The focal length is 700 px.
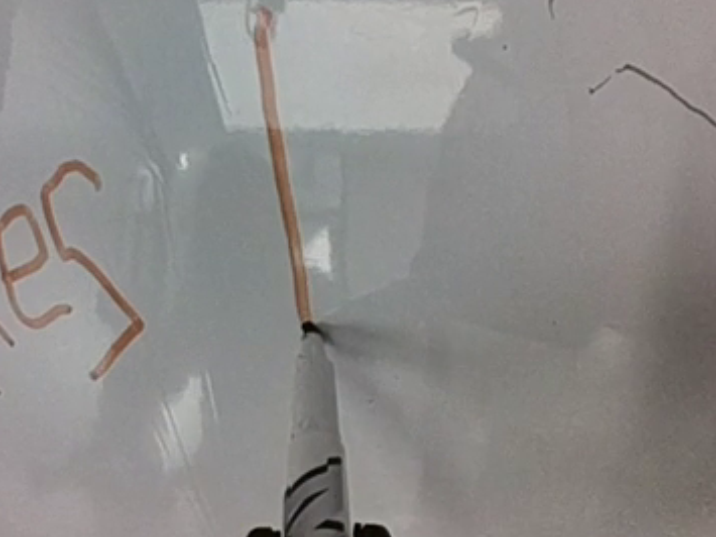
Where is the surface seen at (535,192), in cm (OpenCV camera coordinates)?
(3.1, -1.3, 11.7)

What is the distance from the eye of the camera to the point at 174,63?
0.128 meters

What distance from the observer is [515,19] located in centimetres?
10.7

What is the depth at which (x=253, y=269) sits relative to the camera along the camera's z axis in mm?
141

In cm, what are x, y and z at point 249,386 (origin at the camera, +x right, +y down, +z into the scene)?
(-2.4, 2.7, 15.3)

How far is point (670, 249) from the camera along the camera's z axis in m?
0.114

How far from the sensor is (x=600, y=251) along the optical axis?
4.64 inches

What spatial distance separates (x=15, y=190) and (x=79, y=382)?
53 millimetres

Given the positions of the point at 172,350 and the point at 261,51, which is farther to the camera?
the point at 172,350

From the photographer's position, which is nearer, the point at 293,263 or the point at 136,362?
the point at 293,263

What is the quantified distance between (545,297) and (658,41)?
0.050 metres

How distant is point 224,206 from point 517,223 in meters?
0.057

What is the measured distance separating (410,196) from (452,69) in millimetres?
24

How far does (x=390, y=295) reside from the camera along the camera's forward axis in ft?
0.439

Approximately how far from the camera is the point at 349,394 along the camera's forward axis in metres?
0.146

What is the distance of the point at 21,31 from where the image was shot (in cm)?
13.5

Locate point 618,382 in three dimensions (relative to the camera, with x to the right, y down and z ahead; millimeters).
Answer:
(50, 22, 126)

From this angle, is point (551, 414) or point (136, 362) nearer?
point (551, 414)

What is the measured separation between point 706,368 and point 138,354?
125 millimetres

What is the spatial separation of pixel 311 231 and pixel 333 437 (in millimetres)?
41

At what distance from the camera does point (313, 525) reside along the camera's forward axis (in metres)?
0.093
